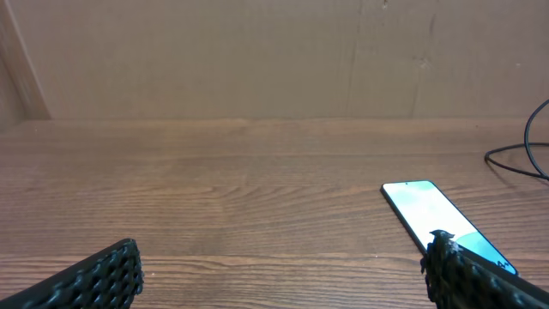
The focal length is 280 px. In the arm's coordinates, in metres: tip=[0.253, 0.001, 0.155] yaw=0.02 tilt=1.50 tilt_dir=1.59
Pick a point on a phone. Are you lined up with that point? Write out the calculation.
Phone: pixel (425, 211)
Going straight down, the gripper lands: below the image
Error right in the image ≈ 0.189 m
Error up in the image ≈ 0.196 m
Image right, in the arm's axes = (cos(yaw), sin(yaw)) = (cos(0.02), sin(0.02)) = (1.000, 0.020)
Image up, in the arm's axes = (-sin(yaw), cos(yaw)) = (-0.020, 1.000)
Move = error right · image right + error up · image up = 0.189 · (1.000, 0.020) + 0.196 · (-0.020, 1.000) = (0.185, 0.200) m
New position = tip + move = (0.253, 0.001) + (0.185, 0.200) = (0.438, 0.201) m
Length of the move = √(0.185² + 0.200²) = 0.272 m
Lined up (within 0.02 m)? 0.272 ≥ 0.02, so no
